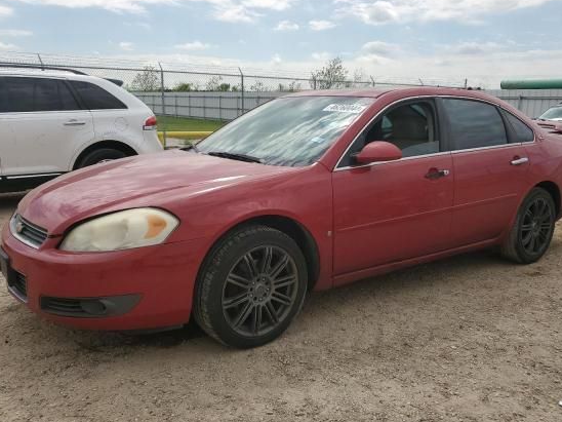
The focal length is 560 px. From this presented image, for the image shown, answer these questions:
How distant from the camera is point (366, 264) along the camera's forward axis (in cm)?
378

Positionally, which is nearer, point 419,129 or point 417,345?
point 417,345

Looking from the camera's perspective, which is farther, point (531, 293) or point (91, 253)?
point (531, 293)

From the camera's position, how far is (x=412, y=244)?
4.00 m

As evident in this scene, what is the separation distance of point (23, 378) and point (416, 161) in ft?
9.22

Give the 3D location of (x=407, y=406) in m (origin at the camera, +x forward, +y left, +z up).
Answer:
(2.72, -0.61, -0.94)

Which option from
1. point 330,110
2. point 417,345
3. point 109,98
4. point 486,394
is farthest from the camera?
point 109,98

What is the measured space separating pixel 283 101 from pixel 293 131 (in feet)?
2.32

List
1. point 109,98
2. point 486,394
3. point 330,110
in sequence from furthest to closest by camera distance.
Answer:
1. point 109,98
2. point 330,110
3. point 486,394

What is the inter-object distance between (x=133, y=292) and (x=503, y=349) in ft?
7.08

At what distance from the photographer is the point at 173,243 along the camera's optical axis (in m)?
2.91

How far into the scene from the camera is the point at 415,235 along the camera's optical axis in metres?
3.99

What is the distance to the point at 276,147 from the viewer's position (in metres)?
3.85

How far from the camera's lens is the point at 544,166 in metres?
4.87

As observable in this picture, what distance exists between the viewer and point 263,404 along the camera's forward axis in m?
2.73

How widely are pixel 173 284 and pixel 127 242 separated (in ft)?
1.06

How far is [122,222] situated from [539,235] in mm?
3782

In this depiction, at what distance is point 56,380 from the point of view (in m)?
2.91

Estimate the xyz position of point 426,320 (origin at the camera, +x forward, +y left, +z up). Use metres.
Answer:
(3.75, -0.97, -0.73)

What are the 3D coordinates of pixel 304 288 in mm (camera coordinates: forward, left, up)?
(3414, -140, -466)

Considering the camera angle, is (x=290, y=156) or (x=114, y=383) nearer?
(x=114, y=383)

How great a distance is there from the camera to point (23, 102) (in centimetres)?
671

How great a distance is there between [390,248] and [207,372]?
155 centimetres
